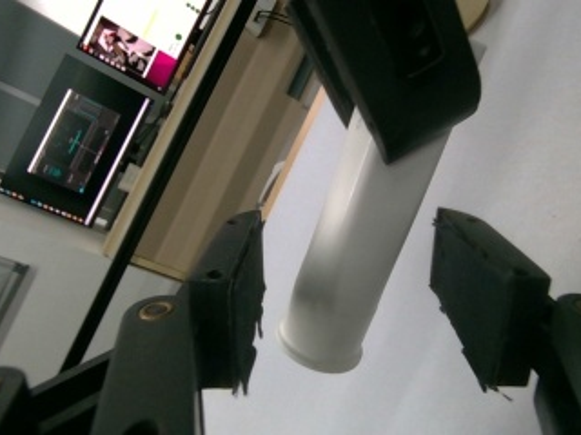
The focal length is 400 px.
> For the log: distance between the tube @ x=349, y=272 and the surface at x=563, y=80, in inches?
6 in
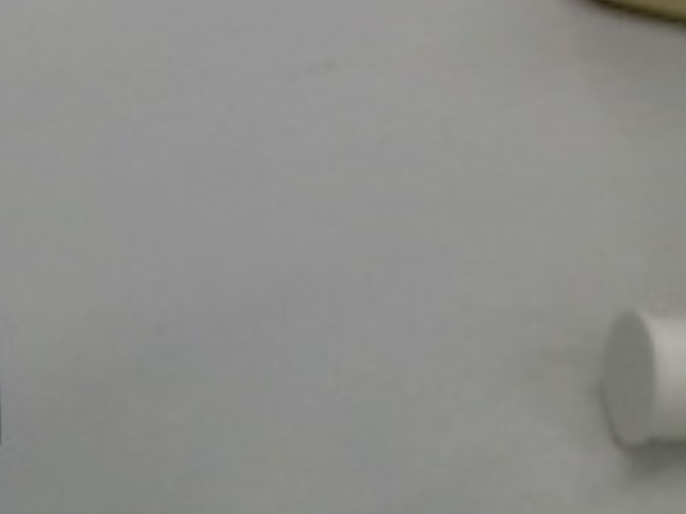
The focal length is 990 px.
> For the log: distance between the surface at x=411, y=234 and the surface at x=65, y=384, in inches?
4 in
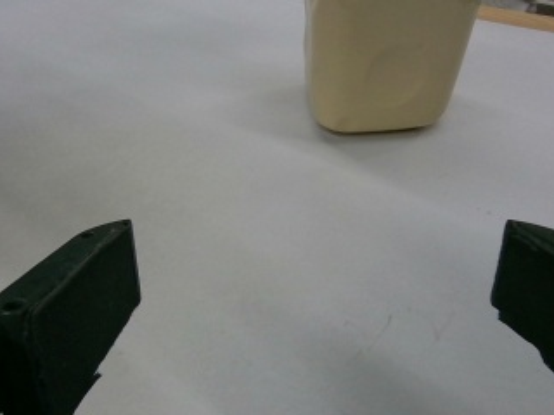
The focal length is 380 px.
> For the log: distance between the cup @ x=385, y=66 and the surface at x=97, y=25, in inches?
13 in
